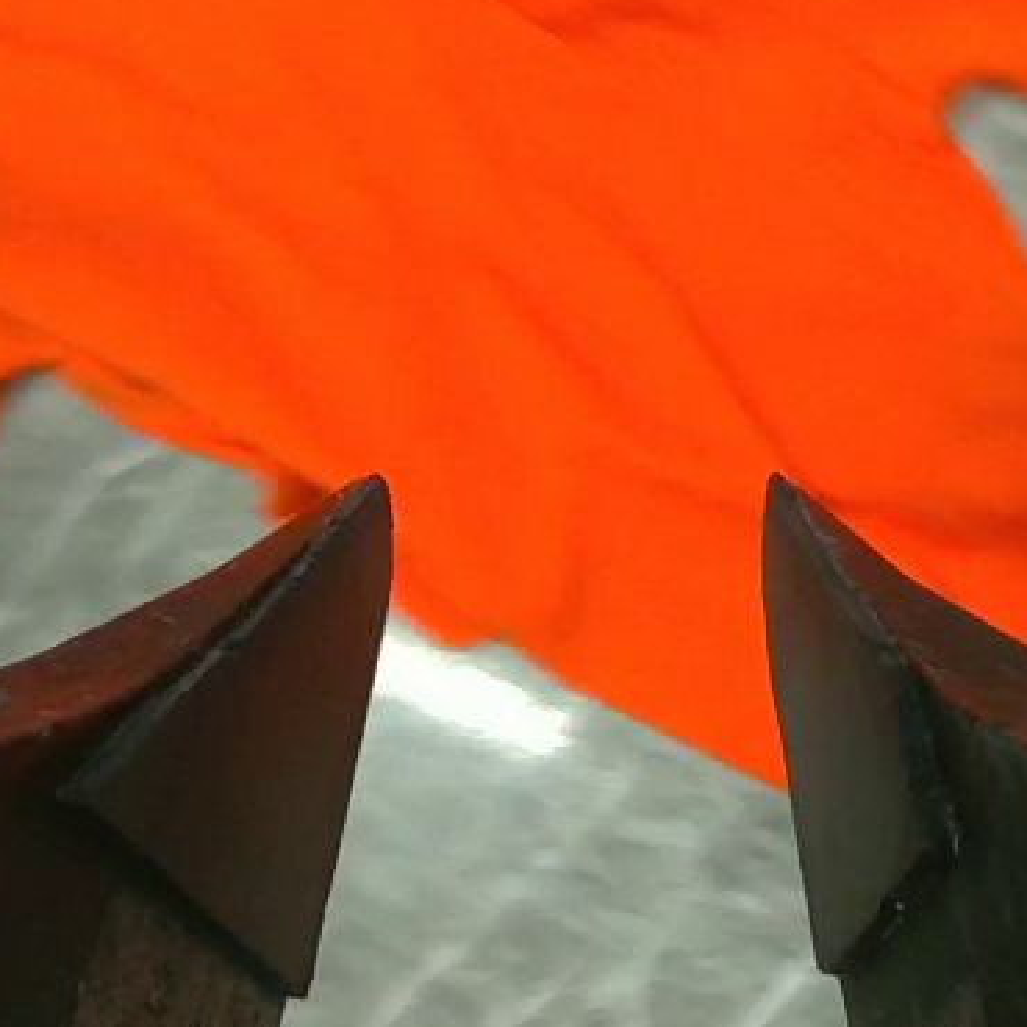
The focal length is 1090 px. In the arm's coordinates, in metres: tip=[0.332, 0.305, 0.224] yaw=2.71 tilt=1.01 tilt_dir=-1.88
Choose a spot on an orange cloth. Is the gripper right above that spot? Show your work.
Orange cloth: at (548, 201)
Spot straight below the gripper: (721, 510)
Offset right in the picture ≈ -0.057 m
Offset up in the picture ≈ 0.103 m
Picture right, in the arm's axes = (cos(yaw), sin(yaw)) = (cos(2.71), sin(2.71)) = (-0.908, 0.418)
Picture up, in the arm's axes = (-sin(yaw), cos(yaw)) = (-0.418, -0.908)
Move = offset right × picture right + offset up × picture up = -0.057 × (-0.908, 0.418) + 0.103 × (-0.418, -0.908) = (0.009, -0.117) m
Target = tip + move = (0.332, 0.305) + (0.009, -0.117) = (0.341, 0.188) m
Distance to move = √(0.009² + (-0.117)²) = 0.117 m
Lined up (within 0.02 m)? 0.117 ≥ 0.02, so no
